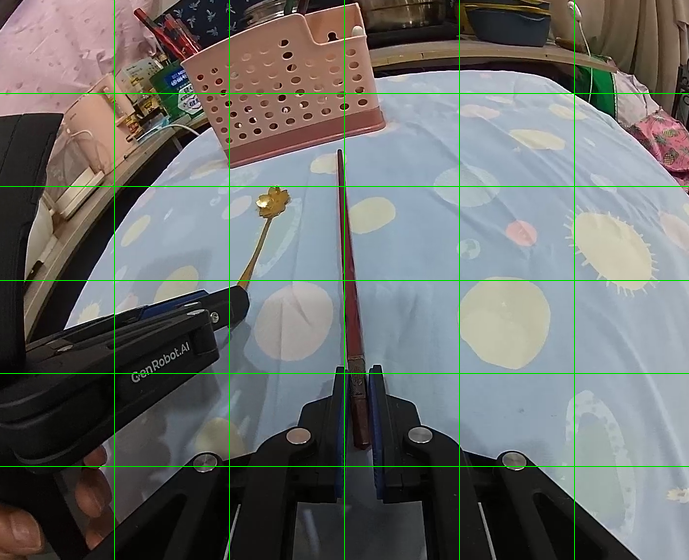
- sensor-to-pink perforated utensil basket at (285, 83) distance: 24.7 centimetres
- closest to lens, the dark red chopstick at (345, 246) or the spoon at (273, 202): the dark red chopstick
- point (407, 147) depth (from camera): 24.0 centimetres
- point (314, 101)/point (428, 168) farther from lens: point (314, 101)
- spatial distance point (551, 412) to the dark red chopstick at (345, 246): 13.8 centimetres
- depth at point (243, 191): 26.7 centimetres
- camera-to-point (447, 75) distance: 39.6 centimetres
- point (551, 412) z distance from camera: 9.2 centimetres
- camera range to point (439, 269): 15.2 centimetres
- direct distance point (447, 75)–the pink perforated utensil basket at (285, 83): 30.7 centimetres
